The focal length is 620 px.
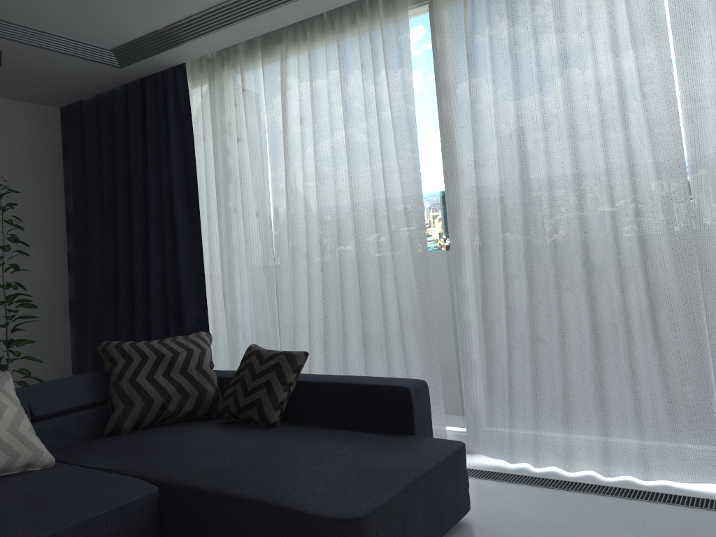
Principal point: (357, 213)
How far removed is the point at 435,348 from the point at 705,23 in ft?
6.56

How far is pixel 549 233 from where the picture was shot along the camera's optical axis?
2963mm

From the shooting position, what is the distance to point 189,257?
14.2 ft

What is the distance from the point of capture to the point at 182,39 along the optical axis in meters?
3.92

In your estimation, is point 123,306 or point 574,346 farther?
point 123,306

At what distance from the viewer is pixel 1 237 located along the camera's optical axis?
4721 mm

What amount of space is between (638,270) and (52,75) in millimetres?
4009

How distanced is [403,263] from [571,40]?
1.44 m

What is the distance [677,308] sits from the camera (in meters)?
2.66

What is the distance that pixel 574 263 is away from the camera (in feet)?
9.62

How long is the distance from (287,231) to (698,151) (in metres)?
2.37

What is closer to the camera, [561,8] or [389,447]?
[389,447]

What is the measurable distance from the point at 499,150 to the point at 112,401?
7.47 feet

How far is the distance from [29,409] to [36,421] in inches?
2.8

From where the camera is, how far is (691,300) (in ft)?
8.59

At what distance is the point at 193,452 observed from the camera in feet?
8.25

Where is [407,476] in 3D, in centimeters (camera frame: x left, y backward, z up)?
(-17, -215, -91)

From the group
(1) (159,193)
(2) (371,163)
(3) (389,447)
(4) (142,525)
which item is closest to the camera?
(4) (142,525)

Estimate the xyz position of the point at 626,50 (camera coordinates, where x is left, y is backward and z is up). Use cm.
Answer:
(-122, -281, 74)

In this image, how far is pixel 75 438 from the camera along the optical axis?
2.91 metres

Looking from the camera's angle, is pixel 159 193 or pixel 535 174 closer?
pixel 535 174

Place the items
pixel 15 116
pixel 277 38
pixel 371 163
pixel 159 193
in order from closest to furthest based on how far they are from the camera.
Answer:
pixel 371 163 < pixel 277 38 < pixel 159 193 < pixel 15 116

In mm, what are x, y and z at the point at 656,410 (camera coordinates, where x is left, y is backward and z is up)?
(-1309, -2704, -861)
